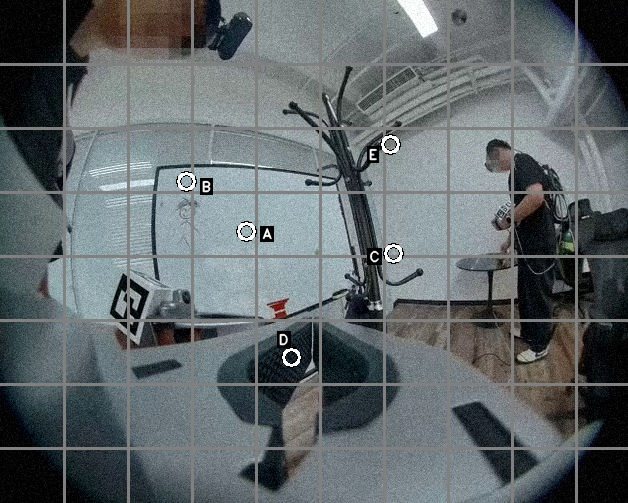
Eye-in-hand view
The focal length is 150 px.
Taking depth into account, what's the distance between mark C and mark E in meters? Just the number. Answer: 1.79
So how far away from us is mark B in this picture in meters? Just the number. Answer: 0.57
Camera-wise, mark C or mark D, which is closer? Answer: mark D
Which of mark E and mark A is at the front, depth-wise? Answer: mark A
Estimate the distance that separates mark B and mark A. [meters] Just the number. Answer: 0.41
